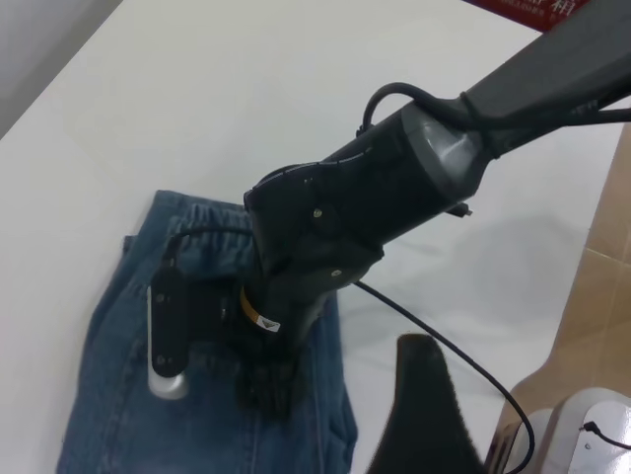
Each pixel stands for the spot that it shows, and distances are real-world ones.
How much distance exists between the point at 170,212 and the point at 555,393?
139.9 cm

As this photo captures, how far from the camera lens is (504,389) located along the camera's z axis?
579mm

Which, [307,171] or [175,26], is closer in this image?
[307,171]

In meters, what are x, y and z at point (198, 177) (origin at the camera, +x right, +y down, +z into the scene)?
(-0.137, -0.074, 0.670)

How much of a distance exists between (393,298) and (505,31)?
0.412 m

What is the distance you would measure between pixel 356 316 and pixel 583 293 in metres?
1.428

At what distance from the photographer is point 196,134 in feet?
2.275

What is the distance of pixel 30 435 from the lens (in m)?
0.544

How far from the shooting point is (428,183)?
30.7 centimetres

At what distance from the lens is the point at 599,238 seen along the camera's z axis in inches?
74.96

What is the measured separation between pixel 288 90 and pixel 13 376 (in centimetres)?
42.7

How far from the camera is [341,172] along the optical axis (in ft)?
1.081

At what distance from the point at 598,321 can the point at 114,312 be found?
158.5cm

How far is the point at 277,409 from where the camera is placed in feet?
1.682

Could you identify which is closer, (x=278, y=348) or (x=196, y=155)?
(x=278, y=348)

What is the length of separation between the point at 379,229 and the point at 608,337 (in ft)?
5.459

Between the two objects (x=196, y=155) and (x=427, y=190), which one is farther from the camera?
(x=196, y=155)

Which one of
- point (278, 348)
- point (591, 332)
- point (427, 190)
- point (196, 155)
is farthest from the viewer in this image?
point (591, 332)

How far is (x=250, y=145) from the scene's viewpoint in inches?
27.25

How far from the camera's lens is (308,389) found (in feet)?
1.733

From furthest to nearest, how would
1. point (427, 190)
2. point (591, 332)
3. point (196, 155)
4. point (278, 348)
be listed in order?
point (591, 332) > point (196, 155) > point (278, 348) > point (427, 190)

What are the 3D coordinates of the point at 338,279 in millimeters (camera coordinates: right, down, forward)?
(10, 22, 367)

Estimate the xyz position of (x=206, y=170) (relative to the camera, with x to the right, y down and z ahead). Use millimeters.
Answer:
(-129, -82, 674)
